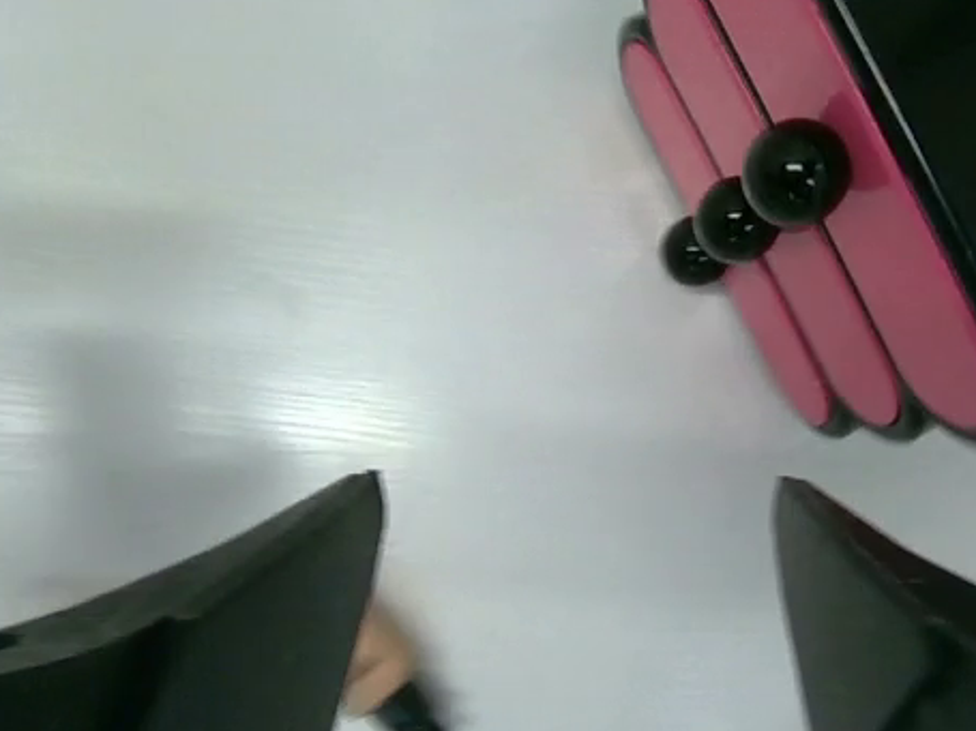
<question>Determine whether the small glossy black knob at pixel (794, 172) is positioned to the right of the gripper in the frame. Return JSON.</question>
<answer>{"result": true}</answer>
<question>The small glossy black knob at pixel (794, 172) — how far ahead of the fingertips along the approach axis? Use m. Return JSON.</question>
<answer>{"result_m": 0.117}</answer>
